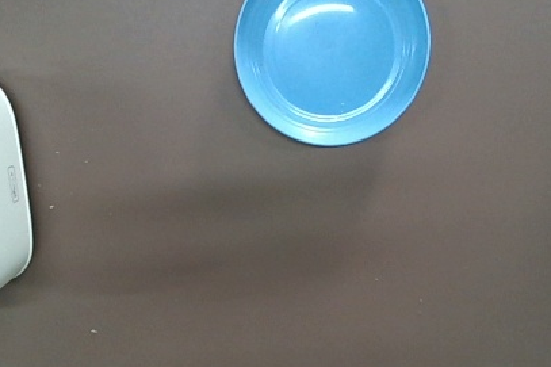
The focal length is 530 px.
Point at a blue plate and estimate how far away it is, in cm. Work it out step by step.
Position in the image: (331, 42)
Opposite edges: (234, 44), (429, 44)
Span in pixels = 429 - 234 = 195 px
True span: about 19.7 cm
Depth = focal length * true span / span in pixels = 530 * 19.7 / 195 = 53.5 cm
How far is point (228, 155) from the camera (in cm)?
57.8
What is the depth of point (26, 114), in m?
0.562
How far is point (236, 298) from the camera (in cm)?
61.9
